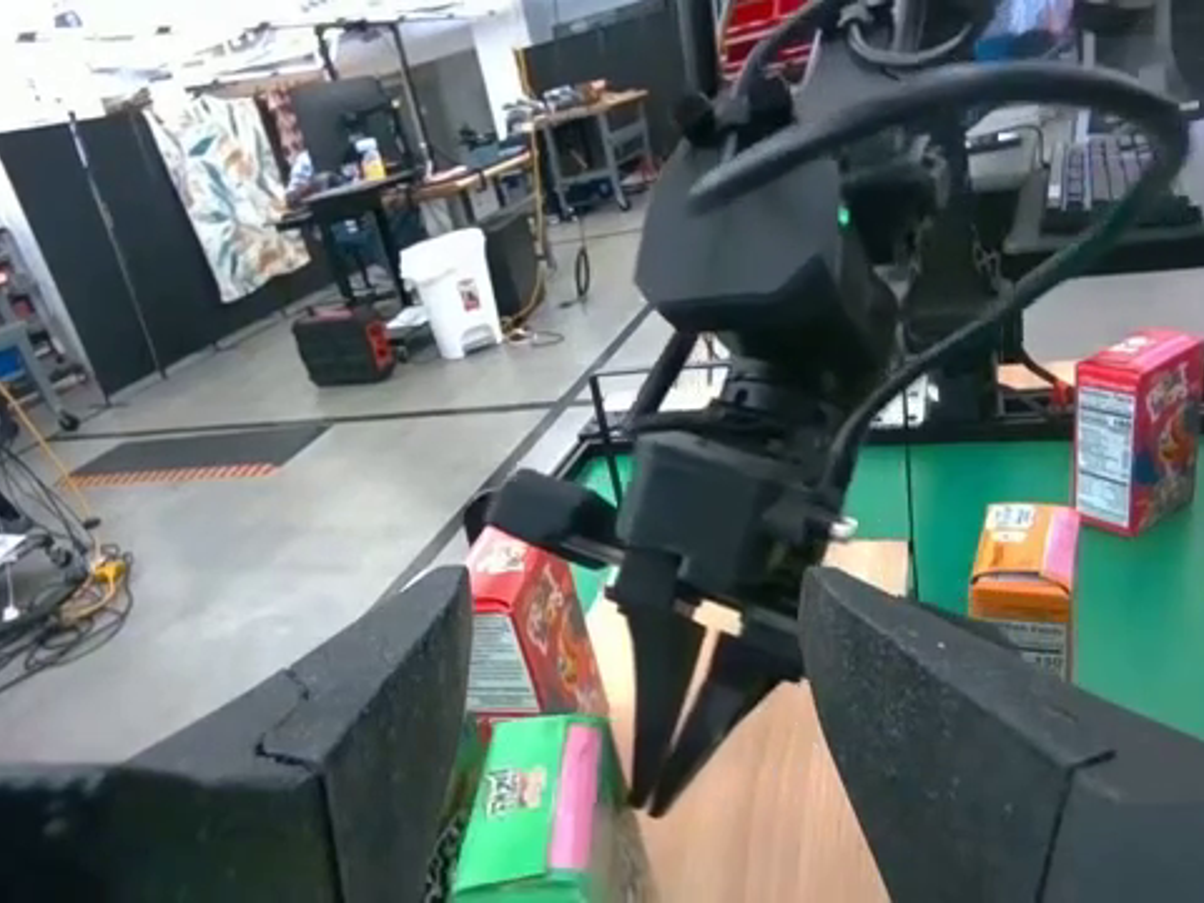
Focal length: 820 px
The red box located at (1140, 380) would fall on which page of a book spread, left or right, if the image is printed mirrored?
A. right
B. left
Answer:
B
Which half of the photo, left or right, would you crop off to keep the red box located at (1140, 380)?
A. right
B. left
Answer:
B
